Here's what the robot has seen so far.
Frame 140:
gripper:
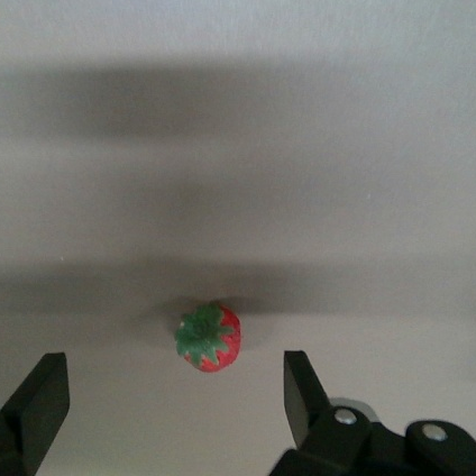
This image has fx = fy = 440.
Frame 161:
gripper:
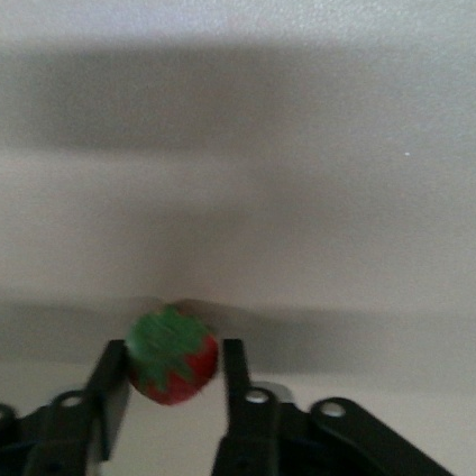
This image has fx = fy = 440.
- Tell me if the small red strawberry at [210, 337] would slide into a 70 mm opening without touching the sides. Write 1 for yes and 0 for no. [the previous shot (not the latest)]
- 1
